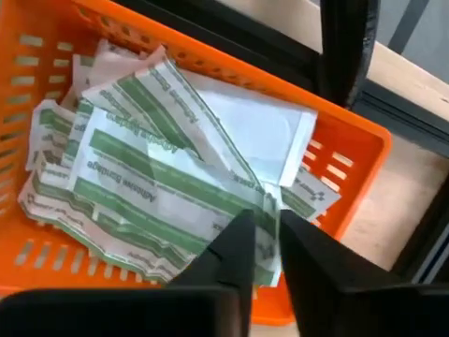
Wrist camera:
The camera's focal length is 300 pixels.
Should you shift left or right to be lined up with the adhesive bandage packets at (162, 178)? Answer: left
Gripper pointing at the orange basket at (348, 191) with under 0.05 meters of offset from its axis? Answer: yes
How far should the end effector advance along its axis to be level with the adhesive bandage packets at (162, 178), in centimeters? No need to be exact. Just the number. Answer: 1
